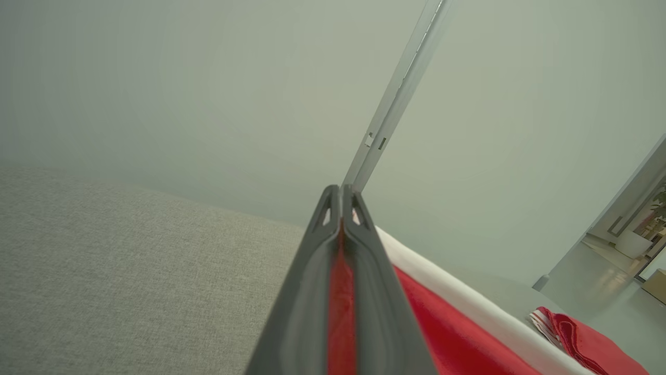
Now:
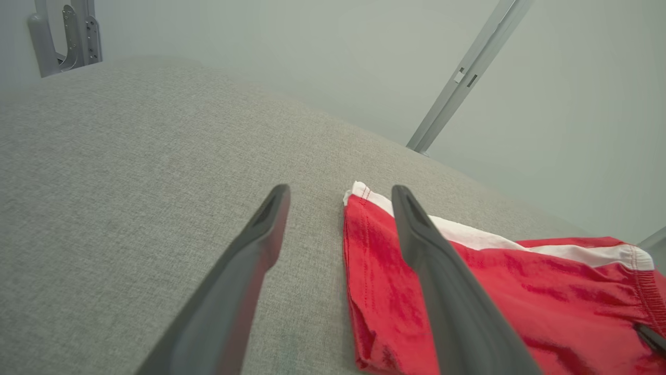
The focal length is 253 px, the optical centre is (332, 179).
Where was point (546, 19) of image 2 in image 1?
[437, 84]
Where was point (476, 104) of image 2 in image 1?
[390, 165]
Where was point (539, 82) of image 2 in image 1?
[442, 140]
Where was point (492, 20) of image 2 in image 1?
[391, 88]
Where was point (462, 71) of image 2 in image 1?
[371, 135]
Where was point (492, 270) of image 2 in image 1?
out of view
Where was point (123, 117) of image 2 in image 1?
out of view
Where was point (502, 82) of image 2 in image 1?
[409, 142]
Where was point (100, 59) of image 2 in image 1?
out of view
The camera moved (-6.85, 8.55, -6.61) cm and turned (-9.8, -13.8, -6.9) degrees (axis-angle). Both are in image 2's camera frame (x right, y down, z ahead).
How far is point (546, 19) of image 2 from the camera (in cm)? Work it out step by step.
Same point in image 1: (437, 84)
Lens distortion: too large to triangulate
Depth by eye ≈ 58.4 cm
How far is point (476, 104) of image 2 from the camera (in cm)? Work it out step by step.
Same point in image 1: (390, 165)
Lens distortion: small
Without the rotation = (390, 165) rotated by (9.8, 13.8, 6.9) degrees = (466, 129)
Parallax in y = 129 - 104 = 25 px
Pixels from centre = 129 - 179 = -50 px
Depth = (focal length × move down - pixels from centre × move ahead) / parallax = (253 × 8.55 - (-50) × (-6.61)) / 25 = (2163.15 - 330.5) / 25 = 1832.65 / 25 = 73.3 cm
